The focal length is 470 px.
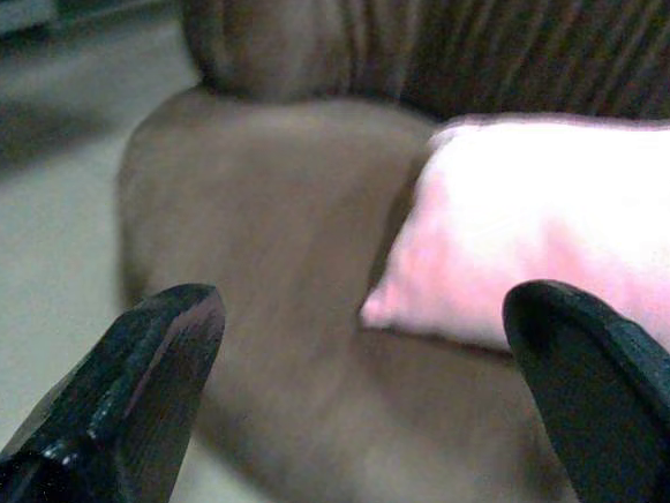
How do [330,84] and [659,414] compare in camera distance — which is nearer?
[659,414]

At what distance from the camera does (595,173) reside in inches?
14.26

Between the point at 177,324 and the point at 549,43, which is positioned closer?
the point at 177,324

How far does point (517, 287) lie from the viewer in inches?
4.11

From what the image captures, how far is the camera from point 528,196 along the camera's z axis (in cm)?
35.5

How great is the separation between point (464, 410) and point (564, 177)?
0.203 metres

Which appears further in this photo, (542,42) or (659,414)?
(542,42)

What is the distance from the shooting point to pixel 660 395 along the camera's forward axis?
0.062 meters

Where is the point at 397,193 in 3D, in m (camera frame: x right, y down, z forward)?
(0.066, -0.062, 0.501)

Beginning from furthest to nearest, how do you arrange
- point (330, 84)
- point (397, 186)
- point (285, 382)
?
point (330, 84) > point (397, 186) > point (285, 382)

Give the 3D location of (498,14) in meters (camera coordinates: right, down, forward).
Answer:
(0.200, -0.289, 0.575)

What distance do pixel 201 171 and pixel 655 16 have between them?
509mm

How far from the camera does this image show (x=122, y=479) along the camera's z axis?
0.204 ft

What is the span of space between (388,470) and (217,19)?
511 millimetres

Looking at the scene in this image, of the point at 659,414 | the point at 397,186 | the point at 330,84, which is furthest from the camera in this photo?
the point at 330,84

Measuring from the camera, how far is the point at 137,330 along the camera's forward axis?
0.073 m

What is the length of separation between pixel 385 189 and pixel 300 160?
9.5 centimetres

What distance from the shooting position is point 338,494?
36.5 centimetres

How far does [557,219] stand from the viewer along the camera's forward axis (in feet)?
1.122

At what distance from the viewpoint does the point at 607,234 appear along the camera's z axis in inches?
13.01

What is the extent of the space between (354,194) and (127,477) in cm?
43.2

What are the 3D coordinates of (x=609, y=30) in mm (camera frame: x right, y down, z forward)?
(309, -249, 531)

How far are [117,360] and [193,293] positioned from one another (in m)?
0.027
